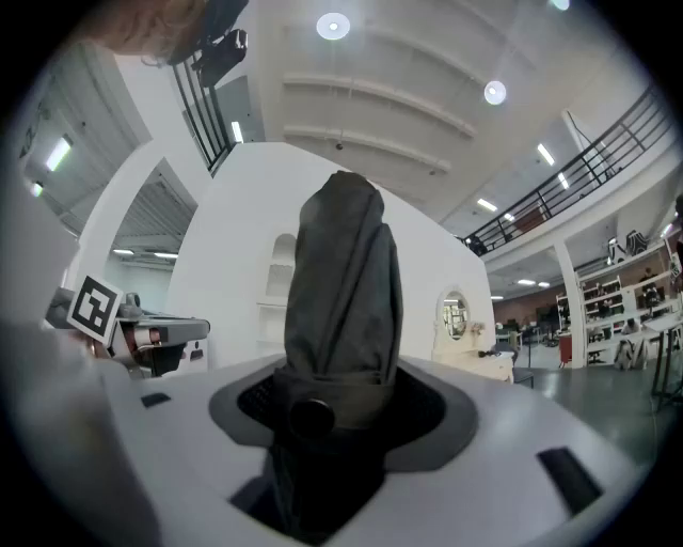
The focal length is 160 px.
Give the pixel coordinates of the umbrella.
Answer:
(343,283)

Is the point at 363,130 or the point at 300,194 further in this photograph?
the point at 363,130

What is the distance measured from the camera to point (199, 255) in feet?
4.099

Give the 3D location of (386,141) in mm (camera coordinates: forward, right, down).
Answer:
(4064, 1325, -4096)

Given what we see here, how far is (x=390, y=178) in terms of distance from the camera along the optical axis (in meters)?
4.763

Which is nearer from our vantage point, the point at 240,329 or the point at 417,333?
the point at 240,329

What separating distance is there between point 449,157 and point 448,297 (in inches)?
201.81

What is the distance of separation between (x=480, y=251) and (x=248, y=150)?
5814mm

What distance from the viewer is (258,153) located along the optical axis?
1798 millimetres

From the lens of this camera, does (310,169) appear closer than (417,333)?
No

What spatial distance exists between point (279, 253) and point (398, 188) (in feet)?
17.210

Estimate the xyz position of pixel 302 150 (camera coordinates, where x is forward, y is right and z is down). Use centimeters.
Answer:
(197.1, -60.3, -180.9)

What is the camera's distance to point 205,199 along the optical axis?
142.7 centimetres

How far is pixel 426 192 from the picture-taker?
4967 mm

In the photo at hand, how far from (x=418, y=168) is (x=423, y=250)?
4.395 meters

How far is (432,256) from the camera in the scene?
182.3 cm

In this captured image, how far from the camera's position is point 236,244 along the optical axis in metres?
1.359

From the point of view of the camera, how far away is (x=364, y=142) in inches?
156.48
